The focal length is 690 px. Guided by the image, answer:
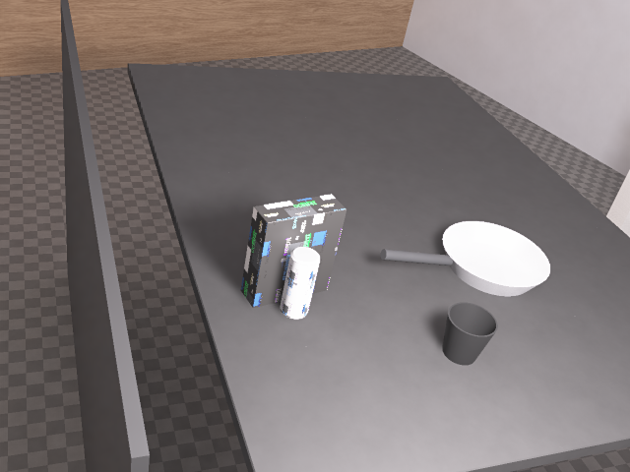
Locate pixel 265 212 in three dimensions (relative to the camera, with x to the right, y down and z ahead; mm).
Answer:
(-86, -40, 1206)

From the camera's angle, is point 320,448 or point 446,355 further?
point 446,355

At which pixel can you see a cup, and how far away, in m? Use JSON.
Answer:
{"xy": [464, 342], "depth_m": 1.225}

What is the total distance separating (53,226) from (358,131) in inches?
53.63

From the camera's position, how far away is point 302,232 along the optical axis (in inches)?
48.81

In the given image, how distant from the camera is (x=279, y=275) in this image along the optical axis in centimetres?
127.4

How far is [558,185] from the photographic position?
6.400 ft

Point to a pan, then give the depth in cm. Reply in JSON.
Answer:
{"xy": [485, 258], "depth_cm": 156.6}

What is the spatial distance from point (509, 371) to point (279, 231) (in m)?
0.497

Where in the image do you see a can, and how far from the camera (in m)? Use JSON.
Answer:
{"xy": [299, 282], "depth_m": 1.232}

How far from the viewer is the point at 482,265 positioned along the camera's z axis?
154.1cm

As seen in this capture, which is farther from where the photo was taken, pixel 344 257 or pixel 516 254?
pixel 516 254

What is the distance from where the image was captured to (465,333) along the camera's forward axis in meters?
1.211

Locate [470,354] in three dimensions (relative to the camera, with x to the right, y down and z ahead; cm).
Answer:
(27.8, 21.3, 124.3)

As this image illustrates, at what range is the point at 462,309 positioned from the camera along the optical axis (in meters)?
1.283

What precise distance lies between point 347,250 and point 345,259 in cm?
3.5

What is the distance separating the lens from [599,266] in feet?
5.353

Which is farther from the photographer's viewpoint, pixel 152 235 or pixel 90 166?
pixel 152 235

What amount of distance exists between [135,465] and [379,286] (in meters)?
0.729

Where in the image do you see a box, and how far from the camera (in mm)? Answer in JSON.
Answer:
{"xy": [286, 236], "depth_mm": 1225}

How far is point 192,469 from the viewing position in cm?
191.8
